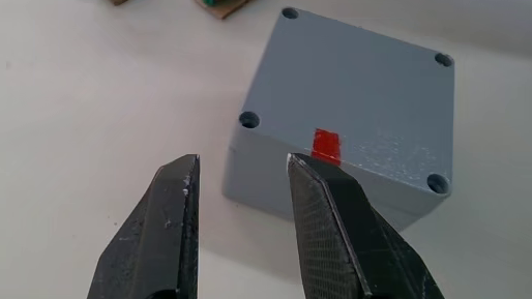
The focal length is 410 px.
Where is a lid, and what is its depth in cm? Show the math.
Location: (359, 84)
Edges: (258, 68), (453, 143)
Apparent size = √((453 - 258)² + (143 - 68)²) = 209 px
Physical size ≈ 7.5 cm
Distance = focal length · physical size / apparent size = 410 · 7.5 / 209 = 14.7 cm
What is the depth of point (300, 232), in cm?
9.1
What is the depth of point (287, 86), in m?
0.153
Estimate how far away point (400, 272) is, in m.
0.061
